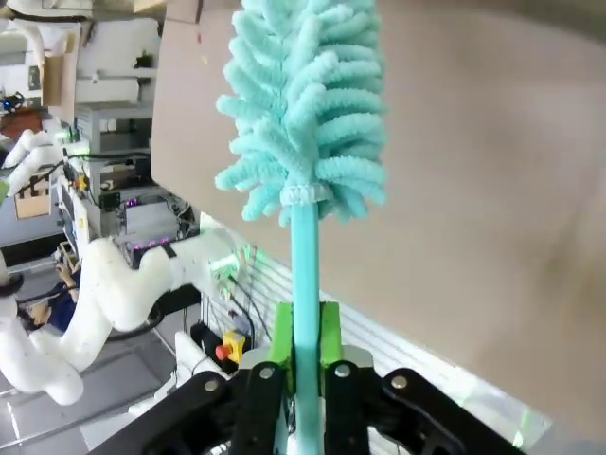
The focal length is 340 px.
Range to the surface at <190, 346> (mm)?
~1065 mm
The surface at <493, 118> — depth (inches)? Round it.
~13 in
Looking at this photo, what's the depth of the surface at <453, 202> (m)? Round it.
~0.40 m
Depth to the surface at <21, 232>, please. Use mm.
~4369 mm
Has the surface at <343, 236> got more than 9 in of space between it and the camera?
yes
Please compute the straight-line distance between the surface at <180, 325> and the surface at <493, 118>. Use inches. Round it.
~125 in
